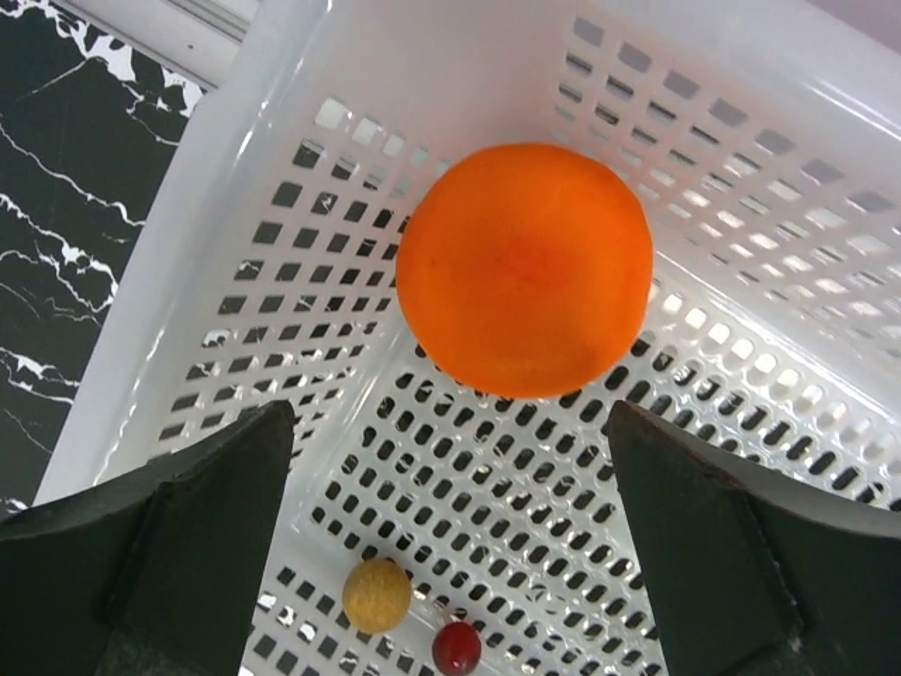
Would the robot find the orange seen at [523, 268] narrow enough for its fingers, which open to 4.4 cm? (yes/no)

no

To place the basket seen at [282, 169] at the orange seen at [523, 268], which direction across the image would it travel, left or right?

right

